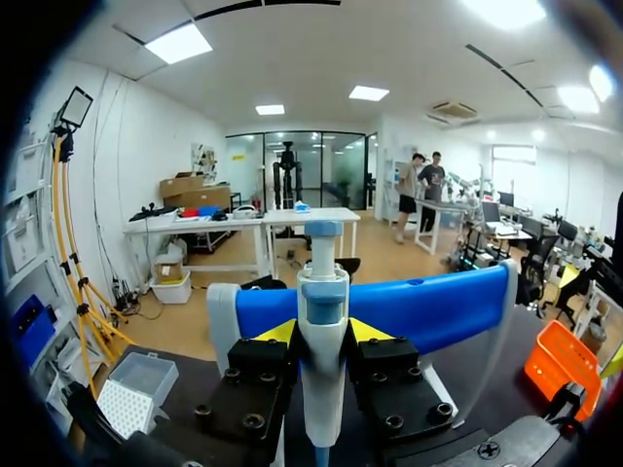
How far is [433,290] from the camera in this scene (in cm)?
14.2

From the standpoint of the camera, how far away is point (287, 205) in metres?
2.985

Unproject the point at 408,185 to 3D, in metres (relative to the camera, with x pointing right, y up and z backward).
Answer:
(1.455, 0.969, -3.150)

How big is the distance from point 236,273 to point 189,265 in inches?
32.60

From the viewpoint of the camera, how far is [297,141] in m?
5.154

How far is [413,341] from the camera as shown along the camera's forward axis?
141 mm

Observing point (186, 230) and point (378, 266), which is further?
point (378, 266)

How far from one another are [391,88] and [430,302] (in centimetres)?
359.0

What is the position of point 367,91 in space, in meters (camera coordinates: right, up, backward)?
(0.765, 2.513, -2.694)

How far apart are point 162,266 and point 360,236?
3046 millimetres

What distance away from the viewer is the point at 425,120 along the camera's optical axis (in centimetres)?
380.1

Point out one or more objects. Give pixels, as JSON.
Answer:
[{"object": "pipette", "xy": [321, 390]}]

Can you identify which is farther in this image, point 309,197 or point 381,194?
point 309,197

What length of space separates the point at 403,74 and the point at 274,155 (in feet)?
13.279

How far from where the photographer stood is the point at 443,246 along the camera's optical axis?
3.142 metres

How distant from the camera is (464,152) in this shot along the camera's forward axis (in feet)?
13.806

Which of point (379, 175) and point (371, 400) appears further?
point (379, 175)

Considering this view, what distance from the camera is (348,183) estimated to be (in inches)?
223.94
